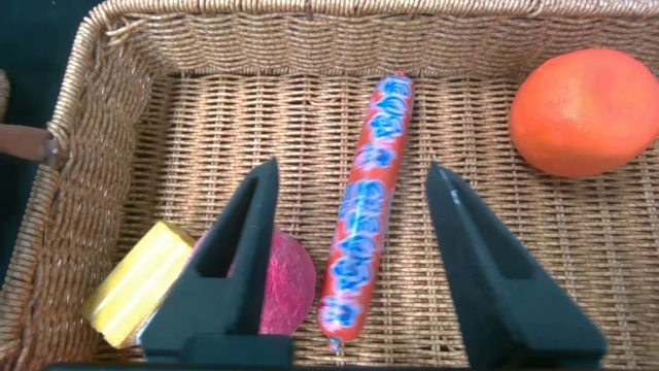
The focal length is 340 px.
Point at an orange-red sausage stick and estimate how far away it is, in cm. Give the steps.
Location: (368, 206)
Edge pixels: (340, 206), (388, 216)
Apparent span = sqrt((388 - 340)^2 + (216 - 206)^2) = 49 px
Real span ≈ 3.0 cm
Depth = focal length * real span / apparent span = 340 * 3.0 / 49 = 20.8 cm
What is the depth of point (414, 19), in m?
0.203
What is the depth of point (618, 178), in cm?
22.5
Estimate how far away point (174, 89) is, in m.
0.249
